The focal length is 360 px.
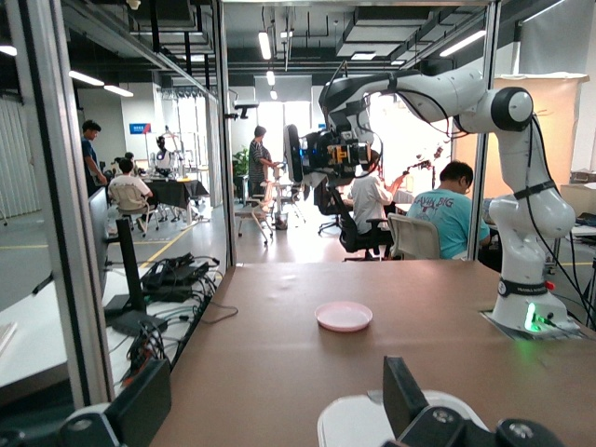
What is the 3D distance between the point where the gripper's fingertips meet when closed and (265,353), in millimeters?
862

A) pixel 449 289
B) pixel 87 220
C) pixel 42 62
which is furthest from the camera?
pixel 449 289

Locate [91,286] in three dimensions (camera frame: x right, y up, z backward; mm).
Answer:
(-275, -77, -470)

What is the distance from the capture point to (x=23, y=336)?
1.03 meters

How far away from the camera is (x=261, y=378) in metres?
0.86

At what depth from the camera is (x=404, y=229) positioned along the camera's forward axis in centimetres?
241.0

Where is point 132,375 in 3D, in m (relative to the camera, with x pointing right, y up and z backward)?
(-0.411, -0.363, -0.875)

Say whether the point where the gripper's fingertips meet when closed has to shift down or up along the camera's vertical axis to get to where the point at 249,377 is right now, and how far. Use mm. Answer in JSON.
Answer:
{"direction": "down", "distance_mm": 301}

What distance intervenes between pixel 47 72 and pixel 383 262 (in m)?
1.55

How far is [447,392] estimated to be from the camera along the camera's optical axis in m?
0.80

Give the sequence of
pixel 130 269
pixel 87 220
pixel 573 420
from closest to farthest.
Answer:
pixel 87 220
pixel 573 420
pixel 130 269

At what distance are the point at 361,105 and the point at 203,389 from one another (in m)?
0.74

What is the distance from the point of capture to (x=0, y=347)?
0.94 m

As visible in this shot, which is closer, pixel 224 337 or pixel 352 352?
pixel 352 352

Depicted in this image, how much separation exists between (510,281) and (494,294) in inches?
11.11

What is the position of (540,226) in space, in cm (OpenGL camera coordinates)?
(65.9, 0.2, -98.4)

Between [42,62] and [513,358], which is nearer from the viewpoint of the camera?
[42,62]

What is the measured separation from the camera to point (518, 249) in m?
1.06

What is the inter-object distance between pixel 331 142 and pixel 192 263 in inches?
41.00

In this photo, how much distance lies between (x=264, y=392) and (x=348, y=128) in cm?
62.3

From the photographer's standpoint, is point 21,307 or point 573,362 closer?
point 573,362

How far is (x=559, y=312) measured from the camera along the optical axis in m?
1.05

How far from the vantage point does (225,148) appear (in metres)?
1.55

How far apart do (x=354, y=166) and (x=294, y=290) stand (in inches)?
30.19

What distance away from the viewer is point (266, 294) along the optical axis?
4.522ft

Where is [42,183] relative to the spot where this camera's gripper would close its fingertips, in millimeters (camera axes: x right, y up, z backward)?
(-291, 113, -252)

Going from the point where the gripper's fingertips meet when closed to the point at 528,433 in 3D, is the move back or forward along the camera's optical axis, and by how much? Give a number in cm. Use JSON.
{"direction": "back", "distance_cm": 7.2}
